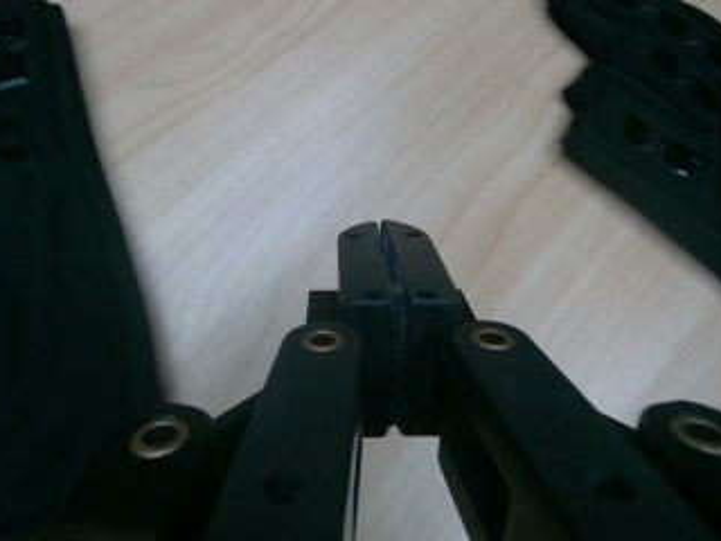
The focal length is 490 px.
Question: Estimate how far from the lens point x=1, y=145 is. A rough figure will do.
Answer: 16 cm

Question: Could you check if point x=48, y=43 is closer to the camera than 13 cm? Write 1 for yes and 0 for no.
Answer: 0

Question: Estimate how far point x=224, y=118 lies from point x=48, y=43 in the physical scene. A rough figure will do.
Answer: 7 cm

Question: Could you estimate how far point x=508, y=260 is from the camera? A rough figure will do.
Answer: 17 cm

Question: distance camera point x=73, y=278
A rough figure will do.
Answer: 14 cm

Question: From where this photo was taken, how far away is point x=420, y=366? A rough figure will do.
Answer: 9 cm

